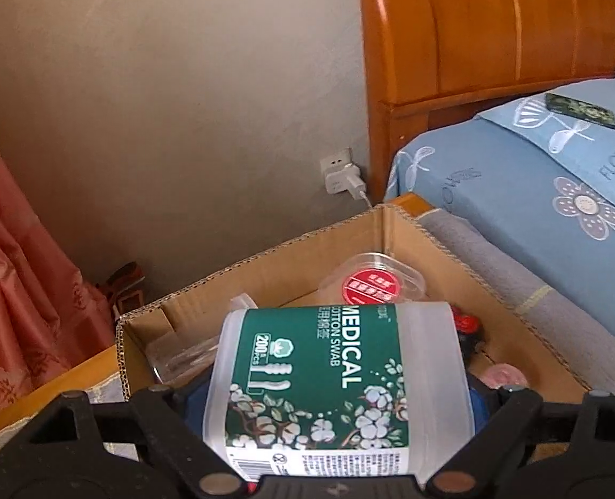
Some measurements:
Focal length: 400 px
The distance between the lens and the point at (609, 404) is 7 cm.
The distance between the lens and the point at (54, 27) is 53 cm.
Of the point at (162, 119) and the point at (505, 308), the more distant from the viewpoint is the point at (162, 119).
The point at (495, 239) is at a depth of 57 cm.
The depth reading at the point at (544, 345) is 21 cm.
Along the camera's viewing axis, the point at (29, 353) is 50 cm out.
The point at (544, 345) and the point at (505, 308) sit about 4 cm from each other.
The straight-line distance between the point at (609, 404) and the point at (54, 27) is 84 cm.
